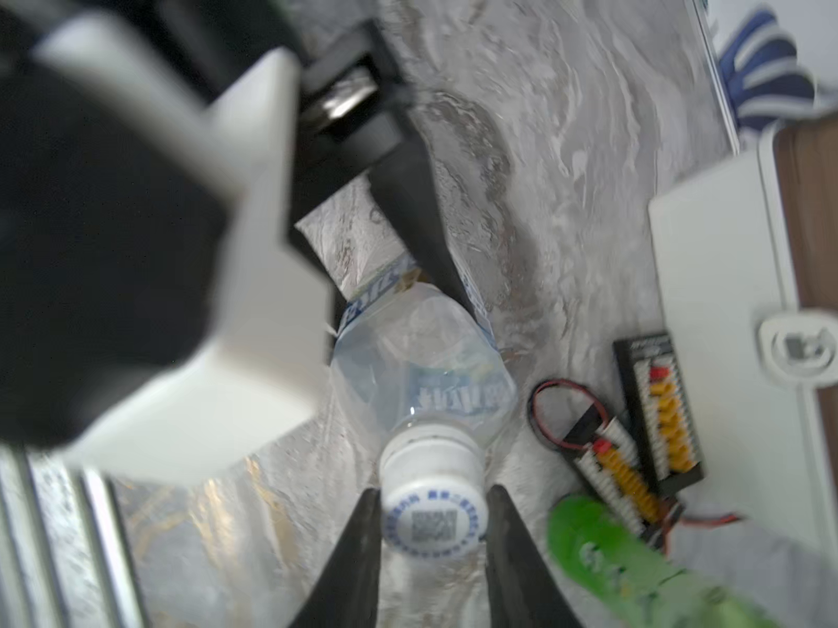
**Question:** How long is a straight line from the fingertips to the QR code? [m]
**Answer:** Around 0.009 m.

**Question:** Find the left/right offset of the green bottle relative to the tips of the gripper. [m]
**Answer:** Right: 0.144 m.

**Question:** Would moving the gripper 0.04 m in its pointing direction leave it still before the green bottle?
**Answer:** Yes.

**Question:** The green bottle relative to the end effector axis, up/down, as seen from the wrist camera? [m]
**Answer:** Down: 0.173 m.

